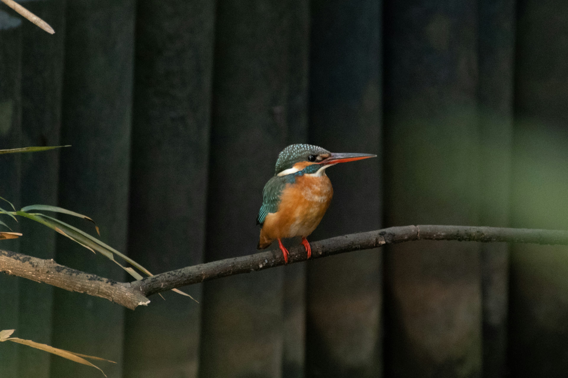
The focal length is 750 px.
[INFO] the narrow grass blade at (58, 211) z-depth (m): 0.589
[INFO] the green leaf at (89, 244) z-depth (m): 0.588
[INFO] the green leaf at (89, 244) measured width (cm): 1.0
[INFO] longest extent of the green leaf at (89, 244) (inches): 6.1
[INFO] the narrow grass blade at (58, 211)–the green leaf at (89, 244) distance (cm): 3.5
